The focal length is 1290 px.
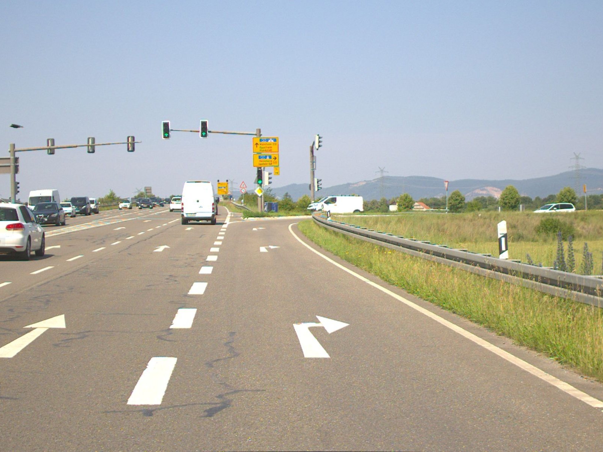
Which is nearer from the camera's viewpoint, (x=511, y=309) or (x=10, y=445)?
(x=10, y=445)

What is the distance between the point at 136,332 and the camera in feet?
50.4

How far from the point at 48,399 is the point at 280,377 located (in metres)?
2.17

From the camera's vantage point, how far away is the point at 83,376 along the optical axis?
11.4m

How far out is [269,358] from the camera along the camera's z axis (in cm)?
1278

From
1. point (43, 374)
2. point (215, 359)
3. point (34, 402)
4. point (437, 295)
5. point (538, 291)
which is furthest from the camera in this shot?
point (437, 295)

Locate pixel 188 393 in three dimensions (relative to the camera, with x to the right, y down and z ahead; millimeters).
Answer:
(-918, 1347, 10480)

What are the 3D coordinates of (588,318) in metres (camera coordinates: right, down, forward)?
(2.80, 0.90, 12.57)

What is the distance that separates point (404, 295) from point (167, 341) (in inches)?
313

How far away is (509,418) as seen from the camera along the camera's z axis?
9294mm

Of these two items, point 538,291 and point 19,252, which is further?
point 19,252

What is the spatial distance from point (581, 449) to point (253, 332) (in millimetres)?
7564

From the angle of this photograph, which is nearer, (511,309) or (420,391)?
(420,391)

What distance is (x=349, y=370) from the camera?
12169 millimetres

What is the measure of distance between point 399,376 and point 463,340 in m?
3.33

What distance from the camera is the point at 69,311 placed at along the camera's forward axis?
18.0 metres

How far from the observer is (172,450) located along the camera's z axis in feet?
26.4

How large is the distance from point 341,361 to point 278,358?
63 cm

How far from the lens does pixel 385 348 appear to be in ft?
45.1

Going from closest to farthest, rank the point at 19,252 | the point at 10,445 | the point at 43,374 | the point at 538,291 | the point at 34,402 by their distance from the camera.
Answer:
1. the point at 10,445
2. the point at 34,402
3. the point at 43,374
4. the point at 538,291
5. the point at 19,252

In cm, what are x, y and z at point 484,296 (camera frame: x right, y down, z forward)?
(248, 95, 1752)

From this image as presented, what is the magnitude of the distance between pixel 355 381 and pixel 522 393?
4.84ft

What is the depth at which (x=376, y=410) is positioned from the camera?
9.81m
